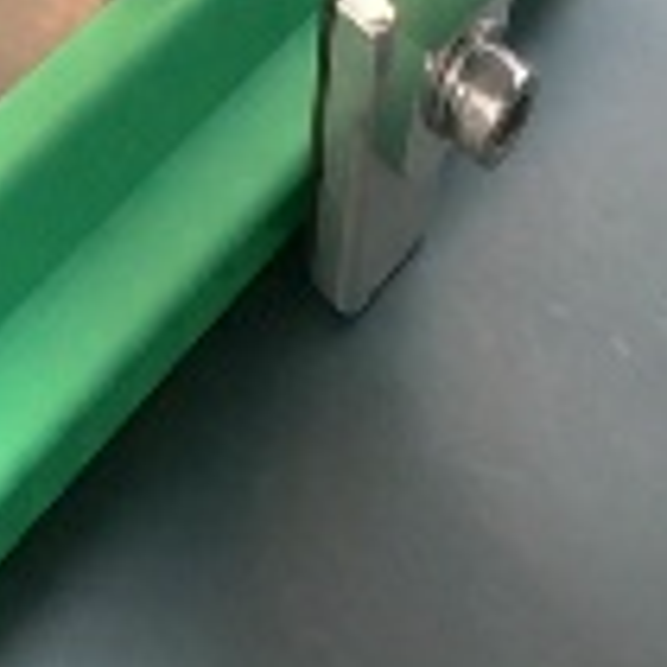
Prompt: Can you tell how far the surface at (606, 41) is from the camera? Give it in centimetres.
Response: About 16.8 centimetres from the camera.

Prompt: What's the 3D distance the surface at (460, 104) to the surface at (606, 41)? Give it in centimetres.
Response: I'd say 5.7 centimetres.

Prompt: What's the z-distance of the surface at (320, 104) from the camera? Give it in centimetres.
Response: Approximately 13.1 centimetres.

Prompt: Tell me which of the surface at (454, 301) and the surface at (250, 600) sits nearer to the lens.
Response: The surface at (250, 600) is nearer.

